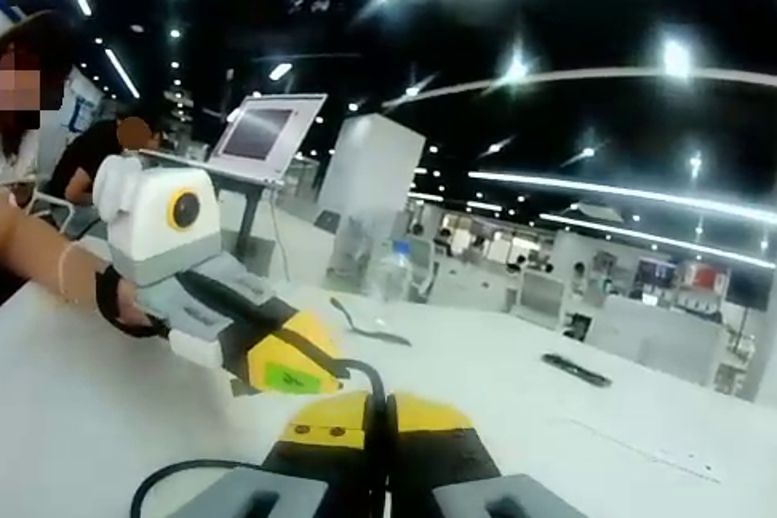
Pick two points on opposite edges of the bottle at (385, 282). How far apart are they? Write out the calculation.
True size ≈ 7.5 cm
Edges: (368, 282), (410, 282)
Size in pixels = 410 − 368 = 42 px
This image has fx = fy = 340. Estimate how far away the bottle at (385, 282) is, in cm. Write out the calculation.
Depth = focal length × true size ÷ size in pixels = 340 × 7.5 ÷ 42 = 60.7 cm
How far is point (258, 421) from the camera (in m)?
0.197
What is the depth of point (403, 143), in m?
5.255
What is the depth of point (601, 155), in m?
3.938
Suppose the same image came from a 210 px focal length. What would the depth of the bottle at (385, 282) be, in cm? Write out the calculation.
Depth = focal length × true size ÷ size in pixels = 210 × 7.5 ÷ 42 = 37.5 cm
